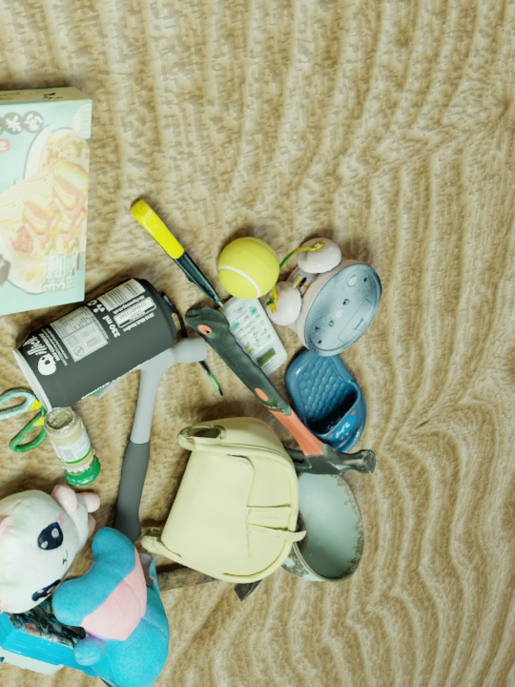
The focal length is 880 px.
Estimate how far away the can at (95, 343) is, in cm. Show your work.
Endpoints: (28, 383), (170, 302)
Real span ≈ 16.0 cm
Span in pixels = √((170 − 28)² + (383 − 302)²) = 163 px
Depth = focal length × real span ÷ span in pixels = 880 × 16.0 ÷ 163 = 86.4 cm
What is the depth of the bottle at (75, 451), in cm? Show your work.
Endpoints: (55, 407), (89, 485)
Real span ≈ 9.0 cm
Span in pixels = √((89 − 55)² + (485 − 407)²) = 85 px
Depth = focal length × real span ÷ span in pixels = 880 × 9.0 ÷ 85 = 93.2 cm
